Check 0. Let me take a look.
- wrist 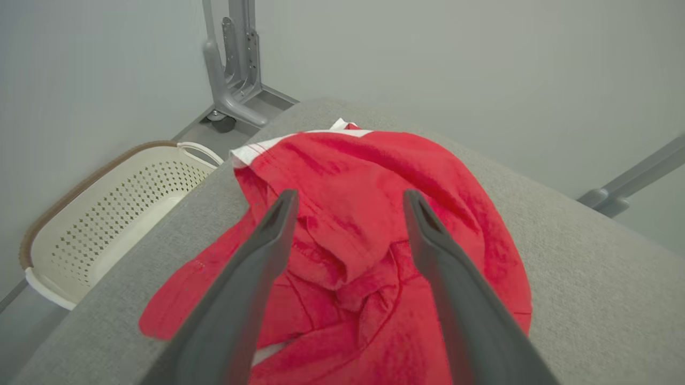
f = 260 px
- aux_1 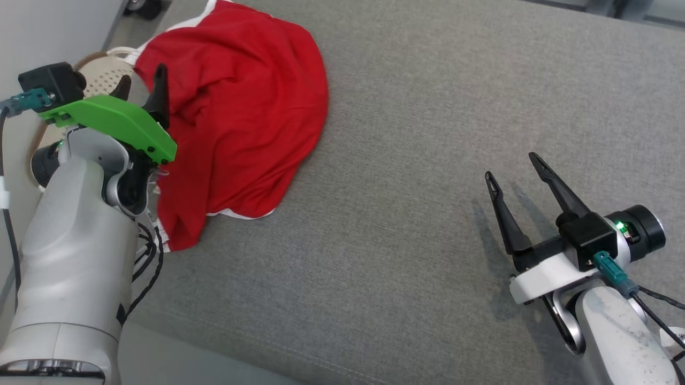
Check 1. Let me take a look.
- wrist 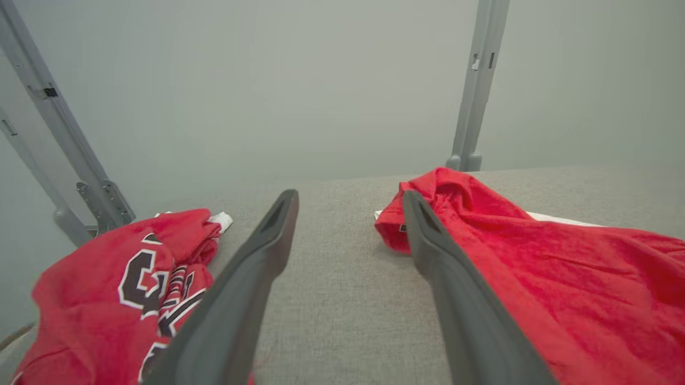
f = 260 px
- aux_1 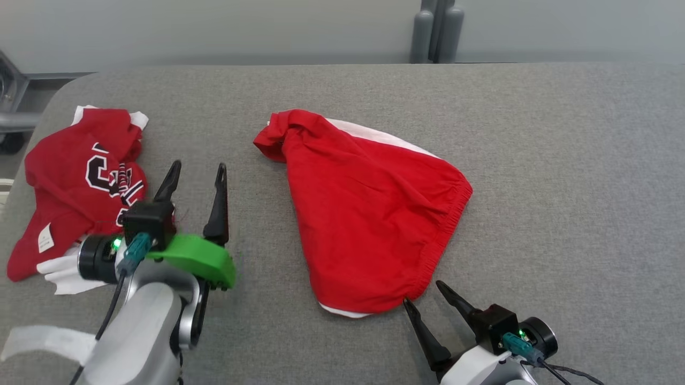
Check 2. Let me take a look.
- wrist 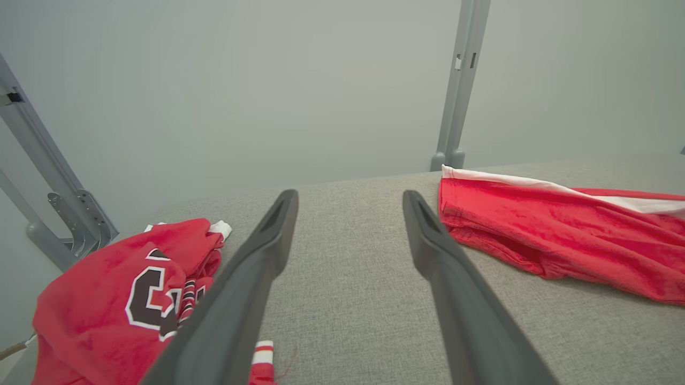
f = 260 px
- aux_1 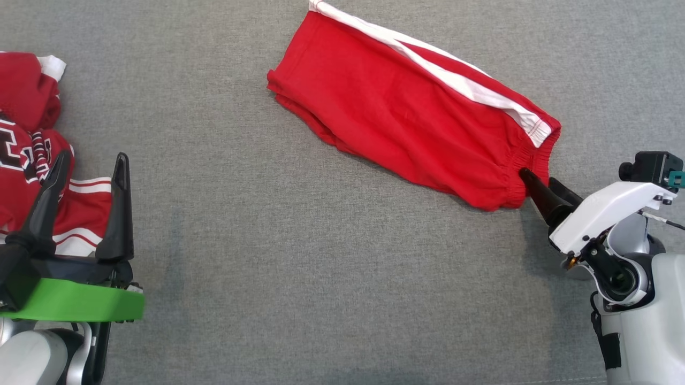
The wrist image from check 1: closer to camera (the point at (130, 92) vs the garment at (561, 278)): the garment at (561, 278)
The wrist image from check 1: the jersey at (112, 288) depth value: 8 in
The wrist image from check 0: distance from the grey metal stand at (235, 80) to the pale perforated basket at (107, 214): 20 in
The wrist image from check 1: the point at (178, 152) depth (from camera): 27 in
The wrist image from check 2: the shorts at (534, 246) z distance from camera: 9 in
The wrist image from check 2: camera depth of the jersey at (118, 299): 8 in
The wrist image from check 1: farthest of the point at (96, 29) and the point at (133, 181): the point at (133, 181)
